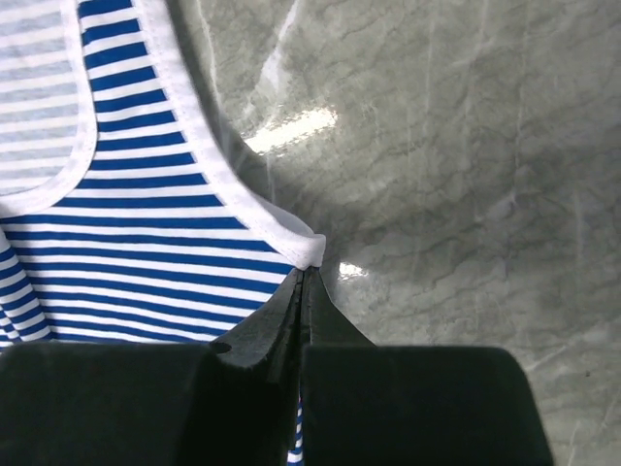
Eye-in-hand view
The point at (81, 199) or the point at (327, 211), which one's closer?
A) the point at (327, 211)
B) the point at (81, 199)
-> A) the point at (327, 211)
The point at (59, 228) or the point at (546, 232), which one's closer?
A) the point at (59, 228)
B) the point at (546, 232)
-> B) the point at (546, 232)
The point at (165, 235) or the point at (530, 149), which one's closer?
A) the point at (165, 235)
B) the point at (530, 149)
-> B) the point at (530, 149)
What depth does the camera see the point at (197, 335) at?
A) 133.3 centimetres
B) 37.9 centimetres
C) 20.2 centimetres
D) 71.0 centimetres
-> C) 20.2 centimetres
